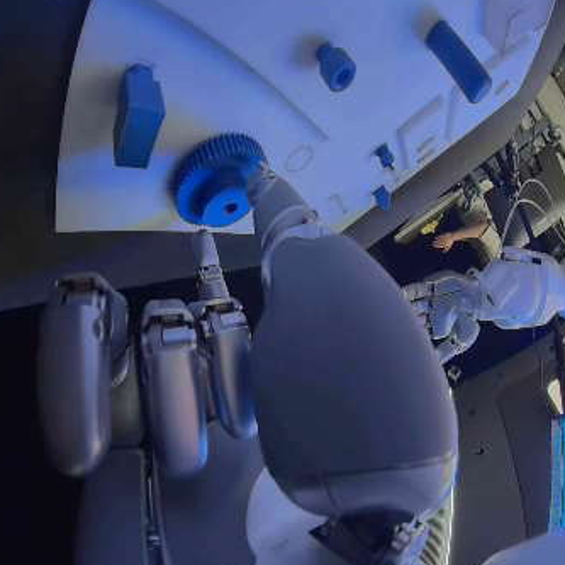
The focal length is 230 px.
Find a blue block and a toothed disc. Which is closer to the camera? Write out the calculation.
Blue block: at (136, 114), depth ≈ 5.6 cm
Toothed disc: at (221, 180), depth ≈ 11.9 cm
Comparison: 5.6 < 11.9
Answer: blue block
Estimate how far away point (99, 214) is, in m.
0.111
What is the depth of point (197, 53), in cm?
7.0
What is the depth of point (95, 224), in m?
0.115
